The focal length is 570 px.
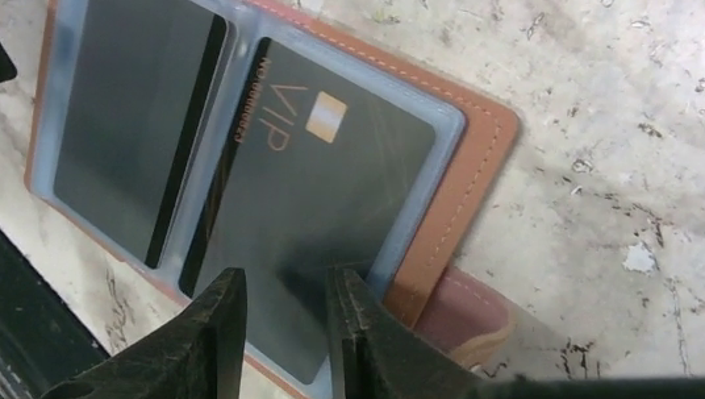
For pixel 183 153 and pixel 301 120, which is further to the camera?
pixel 183 153

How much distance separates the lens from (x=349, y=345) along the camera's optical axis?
0.326 feet

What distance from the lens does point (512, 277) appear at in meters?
0.138

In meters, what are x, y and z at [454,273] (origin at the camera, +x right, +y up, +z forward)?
(0.025, -0.018, 0.143)

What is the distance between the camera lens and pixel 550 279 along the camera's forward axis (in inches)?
5.29

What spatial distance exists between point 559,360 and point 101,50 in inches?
6.24

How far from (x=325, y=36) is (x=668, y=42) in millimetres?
77

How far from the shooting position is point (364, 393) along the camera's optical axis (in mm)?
74

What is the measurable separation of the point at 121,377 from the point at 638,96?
0.110m

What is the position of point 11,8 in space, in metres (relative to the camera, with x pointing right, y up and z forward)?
(-0.131, 0.074, 0.211)

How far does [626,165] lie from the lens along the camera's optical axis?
0.123 metres

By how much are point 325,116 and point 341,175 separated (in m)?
0.015

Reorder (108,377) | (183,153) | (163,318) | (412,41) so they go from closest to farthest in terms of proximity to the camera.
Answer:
(108,377), (412,41), (183,153), (163,318)

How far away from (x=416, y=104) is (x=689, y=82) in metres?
0.054

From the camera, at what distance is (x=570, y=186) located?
0.423 feet

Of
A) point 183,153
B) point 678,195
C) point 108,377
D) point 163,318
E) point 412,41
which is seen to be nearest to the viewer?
point 108,377

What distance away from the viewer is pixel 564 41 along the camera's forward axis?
125 millimetres

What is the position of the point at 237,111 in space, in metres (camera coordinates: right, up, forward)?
(-0.032, 0.024, 0.157)

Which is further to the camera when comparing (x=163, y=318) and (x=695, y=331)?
(x=163, y=318)

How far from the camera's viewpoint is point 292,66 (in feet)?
0.479

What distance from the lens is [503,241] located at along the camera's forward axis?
0.453ft

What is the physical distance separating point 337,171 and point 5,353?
0.212 m

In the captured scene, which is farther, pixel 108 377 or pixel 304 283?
pixel 304 283
